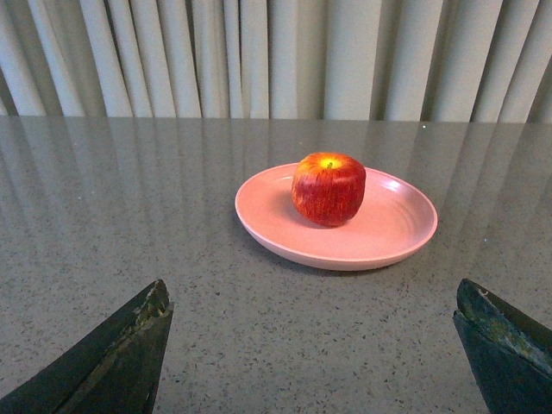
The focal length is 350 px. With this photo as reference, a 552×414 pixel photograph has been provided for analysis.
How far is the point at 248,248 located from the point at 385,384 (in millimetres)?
163

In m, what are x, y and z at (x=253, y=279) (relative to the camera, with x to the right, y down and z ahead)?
(-0.019, 0.055, 0.283)

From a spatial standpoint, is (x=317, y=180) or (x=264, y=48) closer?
(x=317, y=180)

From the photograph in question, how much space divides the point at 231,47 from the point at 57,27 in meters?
0.33

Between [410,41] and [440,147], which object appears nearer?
[440,147]

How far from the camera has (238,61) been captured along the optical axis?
0.66 metres

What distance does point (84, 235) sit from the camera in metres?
0.34

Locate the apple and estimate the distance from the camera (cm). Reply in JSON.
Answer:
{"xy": [328, 189], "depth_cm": 30.7}

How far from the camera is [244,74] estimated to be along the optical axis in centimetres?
67.5

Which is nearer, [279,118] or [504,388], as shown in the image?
[504,388]

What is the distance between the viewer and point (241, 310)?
253 mm

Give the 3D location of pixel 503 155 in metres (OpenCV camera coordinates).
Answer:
(0.377, -0.093, 0.566)

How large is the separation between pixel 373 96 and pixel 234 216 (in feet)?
1.65

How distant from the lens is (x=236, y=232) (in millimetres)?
343

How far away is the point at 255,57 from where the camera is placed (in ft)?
2.14

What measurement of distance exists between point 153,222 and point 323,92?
20.21 inches

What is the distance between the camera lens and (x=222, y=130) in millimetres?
646

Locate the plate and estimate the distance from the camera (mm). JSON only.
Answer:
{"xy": [397, 234], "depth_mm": 333}

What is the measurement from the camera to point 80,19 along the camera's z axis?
63.0 cm
